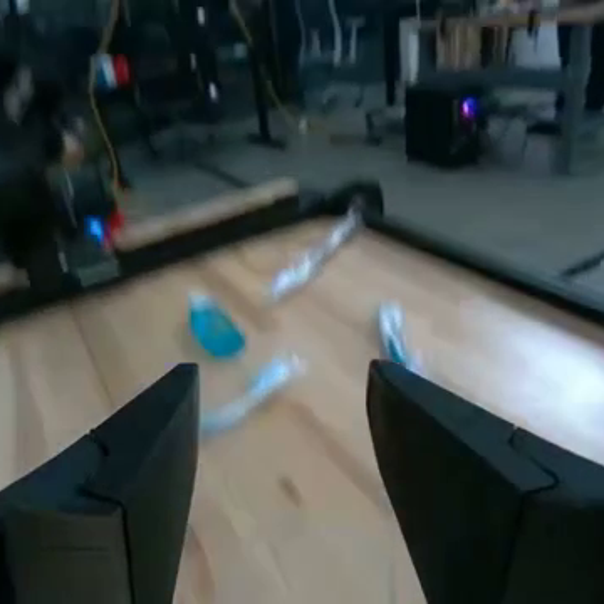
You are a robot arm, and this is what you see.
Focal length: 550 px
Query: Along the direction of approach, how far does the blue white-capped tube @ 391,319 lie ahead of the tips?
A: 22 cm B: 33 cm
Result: B
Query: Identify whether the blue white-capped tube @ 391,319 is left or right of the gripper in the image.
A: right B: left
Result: A
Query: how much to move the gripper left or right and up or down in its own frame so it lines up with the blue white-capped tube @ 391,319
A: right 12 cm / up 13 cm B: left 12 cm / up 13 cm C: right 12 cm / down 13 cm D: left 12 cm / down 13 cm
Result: C
